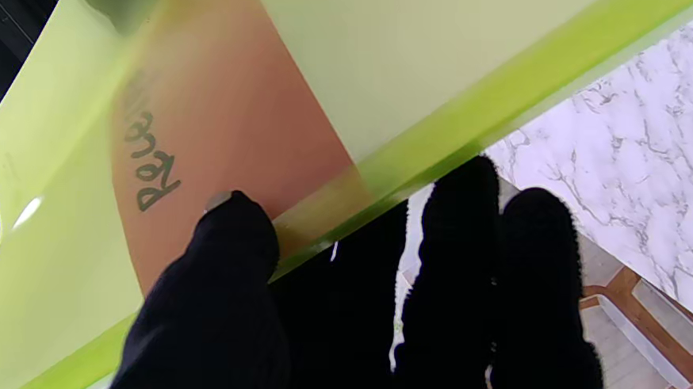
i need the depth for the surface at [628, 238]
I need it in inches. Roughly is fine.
I'd estimate 17 inches.

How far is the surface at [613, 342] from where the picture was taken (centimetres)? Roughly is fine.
I'd say 52 centimetres.

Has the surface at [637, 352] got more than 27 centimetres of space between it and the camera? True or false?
True.

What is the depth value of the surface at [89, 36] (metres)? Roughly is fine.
0.21 metres from the camera.

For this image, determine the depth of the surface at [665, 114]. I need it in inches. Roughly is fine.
The camera is 12 inches from the surface at [665, 114].

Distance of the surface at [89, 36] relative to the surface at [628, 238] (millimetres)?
462 millimetres

